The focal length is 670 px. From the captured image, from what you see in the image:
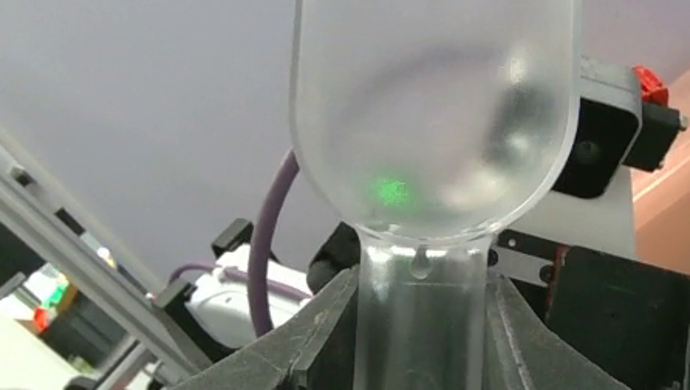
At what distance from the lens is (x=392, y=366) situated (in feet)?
0.416

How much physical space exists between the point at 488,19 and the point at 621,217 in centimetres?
12.9

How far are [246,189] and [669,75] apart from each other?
0.495 m

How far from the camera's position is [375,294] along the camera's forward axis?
0.431ft

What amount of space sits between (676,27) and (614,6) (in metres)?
0.073

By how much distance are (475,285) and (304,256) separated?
0.656 m

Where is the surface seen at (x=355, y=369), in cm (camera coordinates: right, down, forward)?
(0.2, 3.4, 13.1)

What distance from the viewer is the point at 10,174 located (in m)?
0.855

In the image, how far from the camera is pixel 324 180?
5.48 inches

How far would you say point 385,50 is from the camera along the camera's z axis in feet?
0.422

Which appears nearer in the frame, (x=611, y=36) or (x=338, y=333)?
(x=338, y=333)

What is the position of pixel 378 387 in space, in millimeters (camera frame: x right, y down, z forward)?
(7, 37, 127)

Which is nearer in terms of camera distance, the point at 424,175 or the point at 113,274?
the point at 424,175

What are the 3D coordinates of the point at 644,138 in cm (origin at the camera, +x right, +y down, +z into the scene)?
(9.6, -1.8, 20.3)

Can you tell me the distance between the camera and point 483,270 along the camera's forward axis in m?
0.132

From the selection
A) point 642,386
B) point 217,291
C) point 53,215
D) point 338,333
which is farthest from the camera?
point 53,215

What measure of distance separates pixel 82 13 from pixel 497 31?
0.750 meters

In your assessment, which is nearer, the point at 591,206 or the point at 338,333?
the point at 338,333

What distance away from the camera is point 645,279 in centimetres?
20.1

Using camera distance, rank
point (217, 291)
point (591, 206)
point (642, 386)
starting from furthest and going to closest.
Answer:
1. point (217, 291)
2. point (591, 206)
3. point (642, 386)

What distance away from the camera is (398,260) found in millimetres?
131

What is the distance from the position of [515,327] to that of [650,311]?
12.0cm

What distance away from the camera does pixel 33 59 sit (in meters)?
0.813
